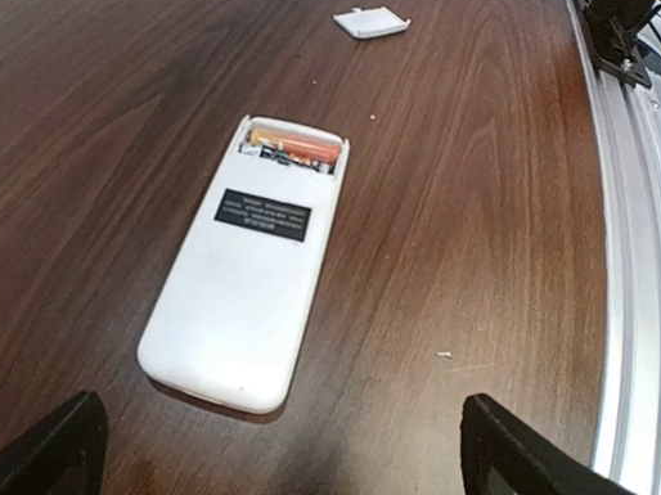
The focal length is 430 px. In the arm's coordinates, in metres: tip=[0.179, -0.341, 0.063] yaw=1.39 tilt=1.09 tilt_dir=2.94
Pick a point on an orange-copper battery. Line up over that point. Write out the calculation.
Orange-copper battery: at (311, 148)
Where the gripper would land: (275, 445)
Error right in the picture ≈ 0.014 m
Error up in the picture ≈ 0.127 m
Picture right, in the arm's axes = (cos(yaw), sin(yaw)) = (cos(1.39), sin(1.39)) = (0.180, 0.984)
Picture up, in the arm's axes = (-sin(yaw), cos(yaw)) = (-0.984, 0.180)
Move = error right · picture right + error up · picture up = 0.014 · (0.180, 0.984) + 0.127 · (-0.984, 0.180) = (-0.122, 0.037) m
New position = tip + move = (0.179, -0.341) + (-0.122, 0.037) = (0.057, -0.304) m
Length of the move = √((-0.122)² + 0.037²) = 0.127 m
Already lined up (within 0.02 m)? 0.127 ≥ 0.02, so no
